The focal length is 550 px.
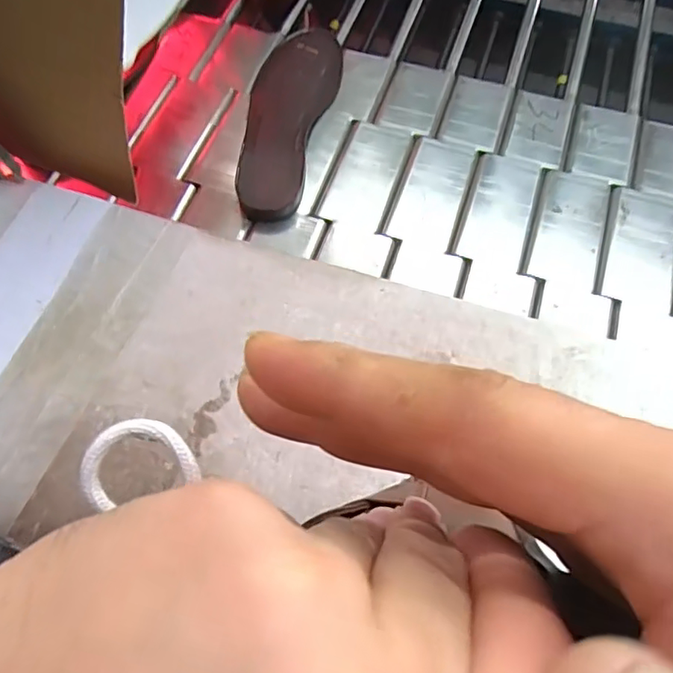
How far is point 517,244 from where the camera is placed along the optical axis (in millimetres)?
493

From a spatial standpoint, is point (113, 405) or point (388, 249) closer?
point (113, 405)

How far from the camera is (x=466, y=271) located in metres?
0.48

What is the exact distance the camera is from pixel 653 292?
0.47 meters

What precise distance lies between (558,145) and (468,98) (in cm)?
10.3

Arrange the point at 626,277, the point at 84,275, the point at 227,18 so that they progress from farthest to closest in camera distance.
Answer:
the point at 227,18 > the point at 626,277 > the point at 84,275

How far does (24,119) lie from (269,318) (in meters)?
0.24

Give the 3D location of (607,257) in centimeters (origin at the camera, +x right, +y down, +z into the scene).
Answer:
(23.8, -6.9, 48.6)

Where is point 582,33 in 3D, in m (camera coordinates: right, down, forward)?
(0.276, -0.339, 0.622)

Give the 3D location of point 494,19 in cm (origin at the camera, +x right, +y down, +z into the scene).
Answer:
(26.8, -53.9, 94.1)

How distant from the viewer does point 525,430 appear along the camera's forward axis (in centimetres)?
9.1

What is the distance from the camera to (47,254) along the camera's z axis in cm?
41.8

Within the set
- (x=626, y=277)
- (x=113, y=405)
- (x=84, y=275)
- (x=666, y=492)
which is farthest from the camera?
(x=626, y=277)

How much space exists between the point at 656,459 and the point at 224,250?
36.4 centimetres

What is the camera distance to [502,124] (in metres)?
0.55

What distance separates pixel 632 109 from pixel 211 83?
1.428 feet

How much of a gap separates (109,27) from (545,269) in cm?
37.5

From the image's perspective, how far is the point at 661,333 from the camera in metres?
0.46

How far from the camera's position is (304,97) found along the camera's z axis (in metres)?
0.56

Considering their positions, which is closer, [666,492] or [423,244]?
[666,492]

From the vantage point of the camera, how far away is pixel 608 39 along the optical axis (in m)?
0.89

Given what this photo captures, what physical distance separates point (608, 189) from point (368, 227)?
0.23 m

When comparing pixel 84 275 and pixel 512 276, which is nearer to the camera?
pixel 84 275
